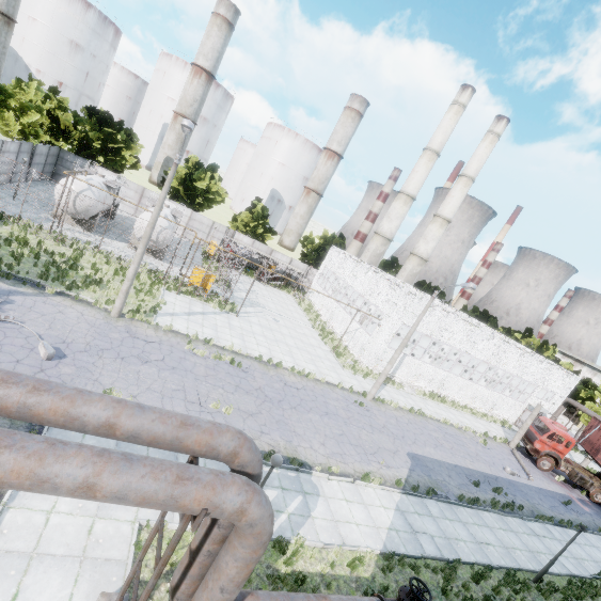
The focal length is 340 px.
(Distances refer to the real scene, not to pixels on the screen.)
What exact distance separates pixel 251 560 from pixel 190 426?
2142 millimetres

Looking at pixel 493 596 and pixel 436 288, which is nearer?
pixel 493 596

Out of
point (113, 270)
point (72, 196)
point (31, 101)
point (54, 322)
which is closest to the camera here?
point (54, 322)

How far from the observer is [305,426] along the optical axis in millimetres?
17354

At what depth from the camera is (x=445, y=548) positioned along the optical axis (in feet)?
46.7

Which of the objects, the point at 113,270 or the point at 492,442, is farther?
the point at 492,442

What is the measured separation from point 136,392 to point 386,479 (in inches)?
484

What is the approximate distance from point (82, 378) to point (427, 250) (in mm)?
47212

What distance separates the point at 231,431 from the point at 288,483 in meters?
8.94

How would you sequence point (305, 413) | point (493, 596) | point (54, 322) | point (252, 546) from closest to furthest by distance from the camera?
point (252, 546), point (493, 596), point (54, 322), point (305, 413)

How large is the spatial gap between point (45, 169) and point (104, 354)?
1255 inches

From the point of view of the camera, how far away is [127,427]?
485 cm

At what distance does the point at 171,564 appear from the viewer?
833cm

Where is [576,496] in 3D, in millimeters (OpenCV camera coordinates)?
(21862, 15610, 27774)

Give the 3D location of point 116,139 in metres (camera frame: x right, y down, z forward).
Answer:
(-20.39, -17.81, 37.27)

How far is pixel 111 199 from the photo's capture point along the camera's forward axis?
98.2ft

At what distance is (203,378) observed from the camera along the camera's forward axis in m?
16.7

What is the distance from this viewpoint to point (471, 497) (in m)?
19.1

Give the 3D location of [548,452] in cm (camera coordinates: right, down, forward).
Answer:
(2036, 1254, 2882)

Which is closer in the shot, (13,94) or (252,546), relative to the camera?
(252,546)

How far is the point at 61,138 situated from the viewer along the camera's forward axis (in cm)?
3686

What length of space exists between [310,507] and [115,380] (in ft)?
29.4

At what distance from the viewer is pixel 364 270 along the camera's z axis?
36117 millimetres
